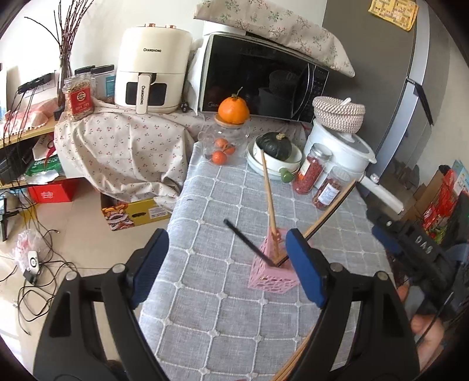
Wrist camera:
How wide is the dark squash where the fingers would close on it? I need it in m. No need to be exact. Answer in JSON.
=> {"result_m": 0.10}
For this photo, is the black chopstick at pixel (227, 222) or the pink utensil basket closer to the camera? Answer in JSON.
=> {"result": "pink utensil basket"}
The dark squash — depth? I need it in m. No need to be exact. Answer in JSON.
=> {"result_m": 0.48}
